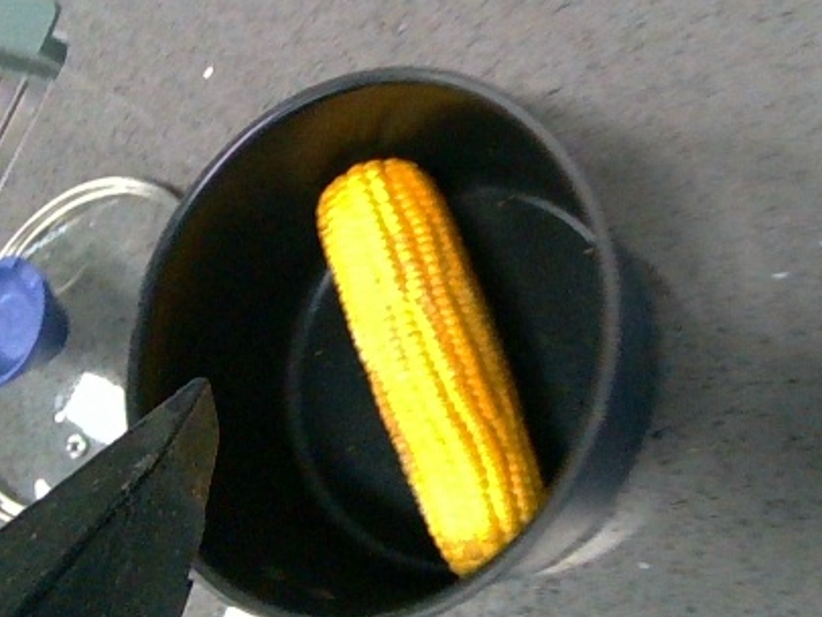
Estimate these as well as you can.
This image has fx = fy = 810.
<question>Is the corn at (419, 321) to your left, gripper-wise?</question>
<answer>yep</answer>
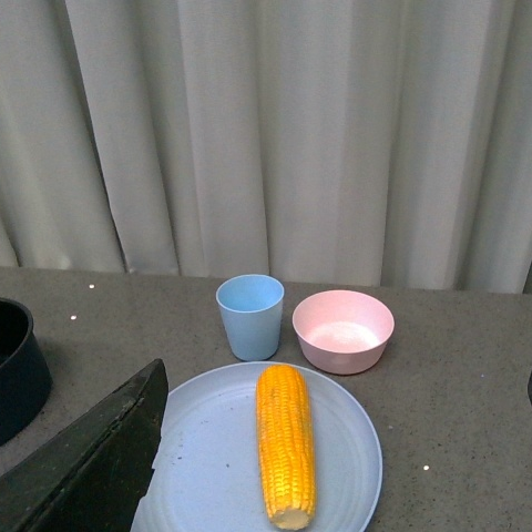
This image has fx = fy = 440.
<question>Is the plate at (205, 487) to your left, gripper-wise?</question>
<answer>yep</answer>
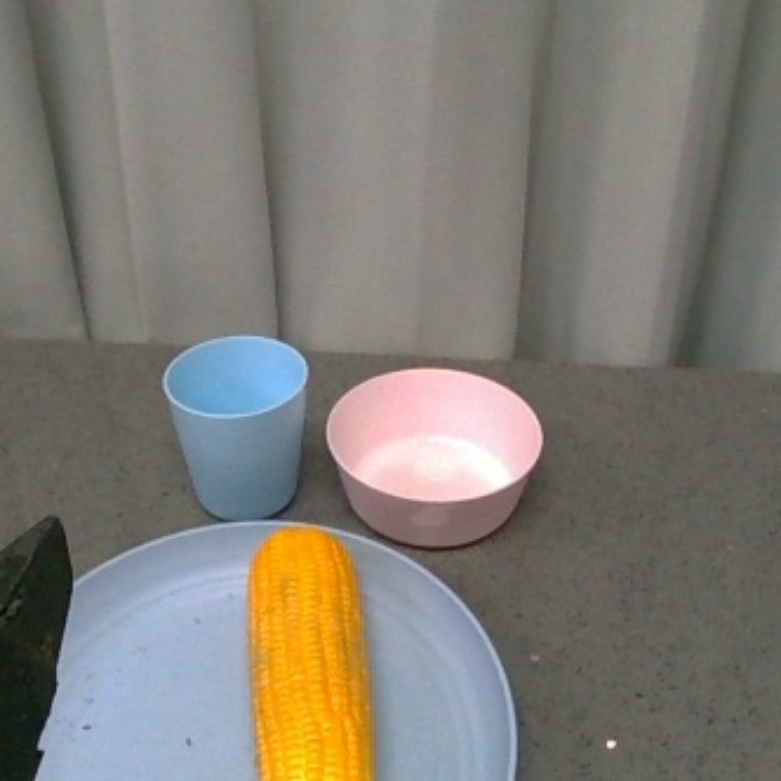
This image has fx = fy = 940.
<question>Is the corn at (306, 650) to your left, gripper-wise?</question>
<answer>yep</answer>
